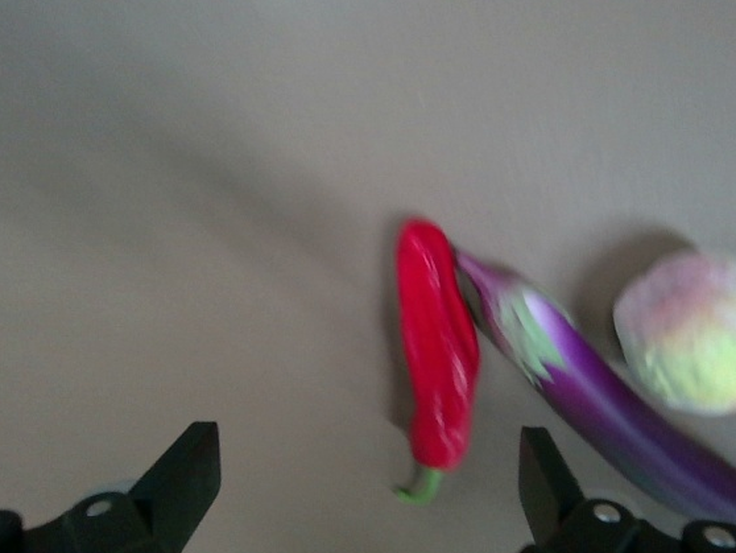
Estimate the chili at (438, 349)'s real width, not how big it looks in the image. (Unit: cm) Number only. 3.8
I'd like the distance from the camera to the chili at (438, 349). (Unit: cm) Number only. 25.5
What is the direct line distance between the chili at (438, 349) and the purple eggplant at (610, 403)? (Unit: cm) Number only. 9.0
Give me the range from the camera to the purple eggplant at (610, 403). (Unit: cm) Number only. 25.5
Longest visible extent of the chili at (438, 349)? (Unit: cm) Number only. 13.2
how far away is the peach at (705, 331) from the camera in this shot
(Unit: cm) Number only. 22.5
